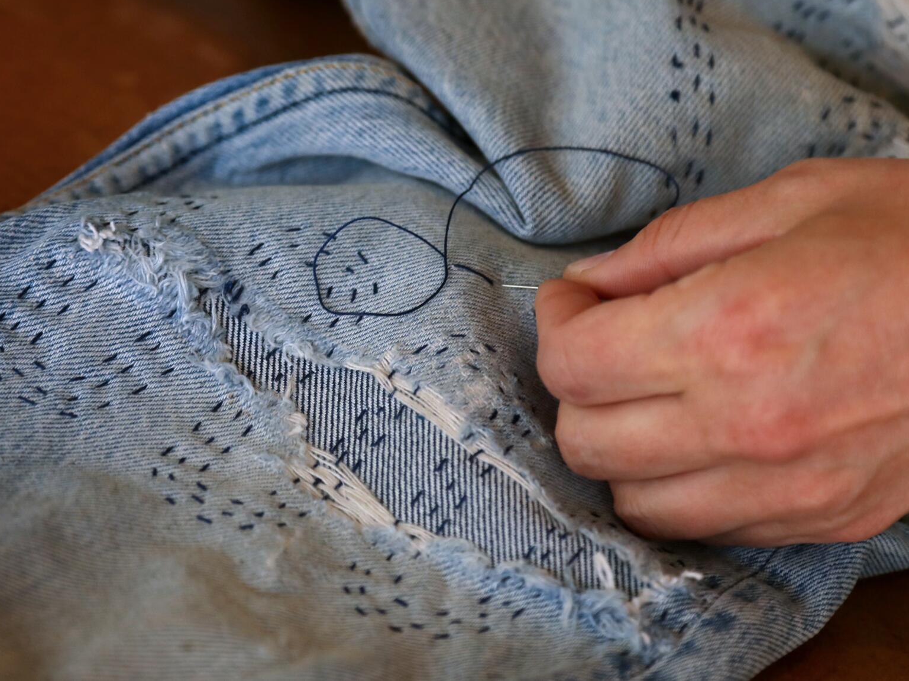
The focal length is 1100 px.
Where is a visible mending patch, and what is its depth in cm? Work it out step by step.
Location: (328, 472)
Edge pixels: (82, 226), (659, 652)
Size in pixels = √((659 − 82)² + (652 − 226)²) = 717 px
True size ≈ 15.5 cm
Distance from the camera = focal length × true size ÷ size in pixels = 1100 × 15.5 ÷ 717 = 23.8 cm
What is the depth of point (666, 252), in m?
0.232
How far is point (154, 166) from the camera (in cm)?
29.2
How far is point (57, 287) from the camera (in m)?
0.241
